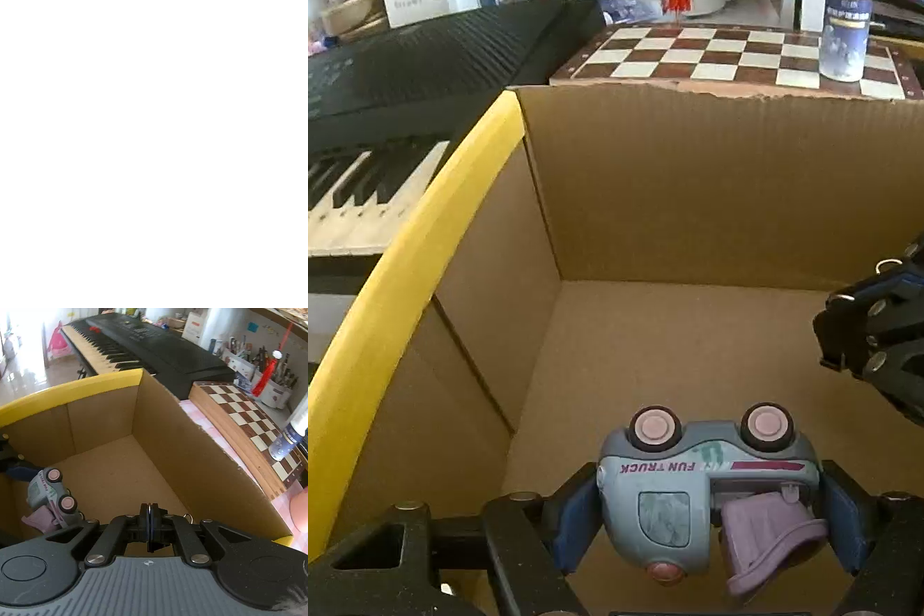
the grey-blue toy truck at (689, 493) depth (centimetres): 11.4
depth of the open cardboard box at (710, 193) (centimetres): 22.5
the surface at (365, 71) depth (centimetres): 48.0
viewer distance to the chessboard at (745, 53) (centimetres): 37.4
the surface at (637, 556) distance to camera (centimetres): 11.3
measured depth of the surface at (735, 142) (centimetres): 20.3
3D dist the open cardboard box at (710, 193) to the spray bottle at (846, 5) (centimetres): 19.8
